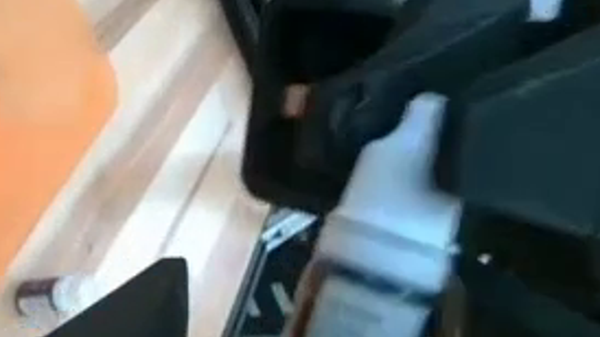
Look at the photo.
Calculate the distance from the point at (95, 154) to the point at (550, 123).
1: 373mm 2: 202mm
1: 373mm
Calculate the distance from the point at (570, 31) to the point at (108, 112).
1: 480mm 2: 231mm
2: 231mm
Calculate the distance from the point at (22, 292) to the point at (375, 208).
1: 482mm 2: 307mm
2: 307mm
What's the depth to the point at (570, 31)?
1: 174mm 2: 85mm
1: 174mm
Which is closest to the camera between the point at (375, 208) and the point at (22, 292)?
1: the point at (375, 208) 2: the point at (22, 292)
1: the point at (375, 208)
The point at (108, 112) or the point at (347, 123): which one is farther away from the camera?
1: the point at (108, 112) 2: the point at (347, 123)
1: the point at (108, 112)
